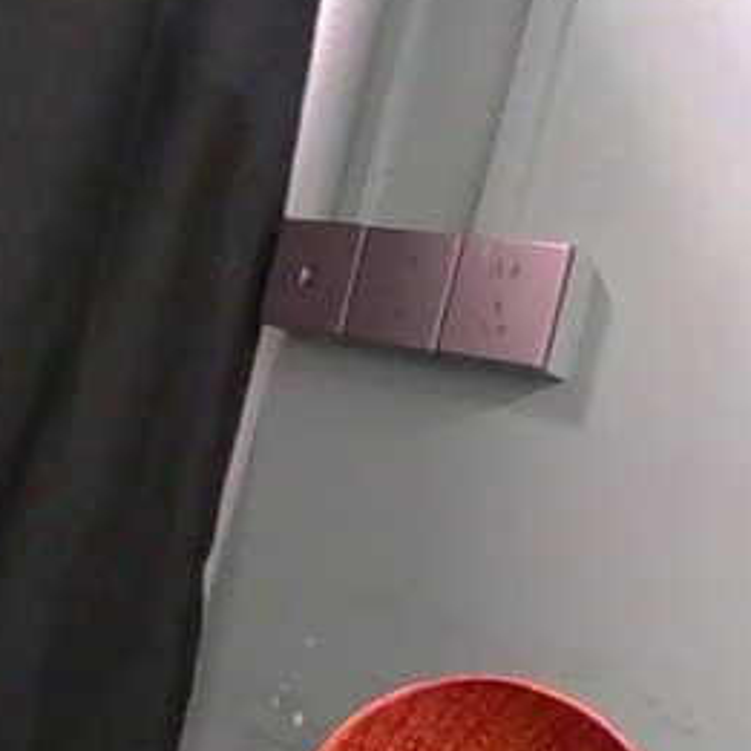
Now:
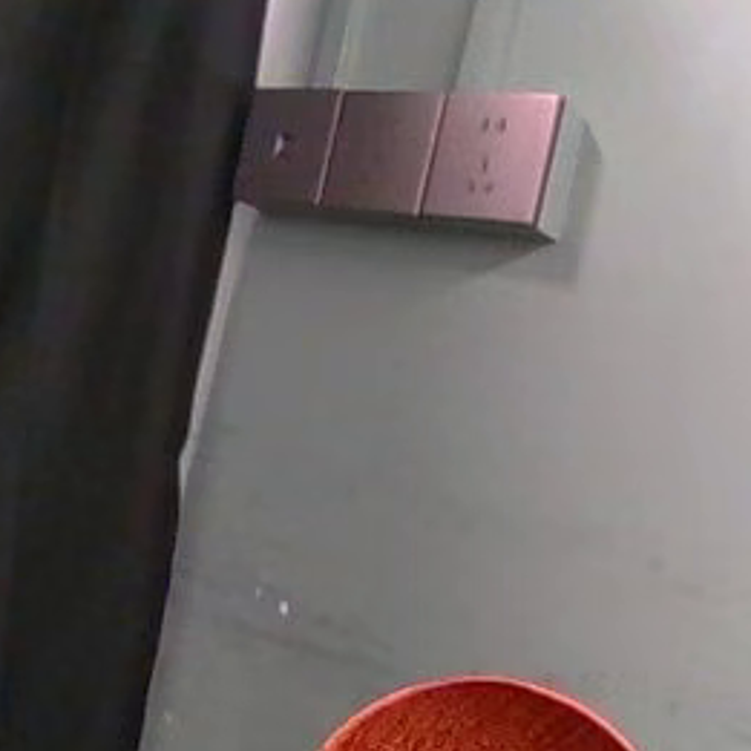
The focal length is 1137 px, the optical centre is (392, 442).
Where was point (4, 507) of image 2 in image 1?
[34, 614]
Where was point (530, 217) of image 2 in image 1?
[540, 359]
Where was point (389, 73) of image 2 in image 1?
[410, 213]
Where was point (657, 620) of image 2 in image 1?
out of view
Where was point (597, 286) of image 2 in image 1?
[603, 426]
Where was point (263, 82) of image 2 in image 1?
[291, 213]
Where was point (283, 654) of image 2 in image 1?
out of view
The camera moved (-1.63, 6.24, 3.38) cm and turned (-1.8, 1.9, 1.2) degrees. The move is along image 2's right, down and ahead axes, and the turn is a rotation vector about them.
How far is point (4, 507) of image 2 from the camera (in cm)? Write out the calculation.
In image 1: (34, 614)
Lens distortion: small
With the camera's turn undone = (34, 614) rotated by (1.8, -1.9, -1.2) degrees = (-3, 587)
Disparity in y = 587 - 507 = 80 px
Pixels from centre = 587 - 442 = 145 px
Depth = (focal length * move down - pixels from centre * move ahead) / disparity = (1137 * 6.24 - 145 * 3.38) / 80 = (7094.88 - 490.1) / 80 = 6604.78 / 80 = 82.6 cm
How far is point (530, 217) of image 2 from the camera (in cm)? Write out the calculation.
In image 1: (540, 359)
Lens distortion: small
With the camera's turn undone = (540, 359) rotated by (1.8, -1.9, -1.2) degrees = (500, 321)
Disparity in y = 321 - 217 = 104 px
Pixels from centre = 321 - 442 = -121 px
Depth = (focal length * move down - pixels from centre * move ahead) / disparity = (1137 * 6.24 - (-121) * 3.38) / 104 = (7094.88 - (-408.98)) / 104 = 7503.86 / 104 = 72.2 cm
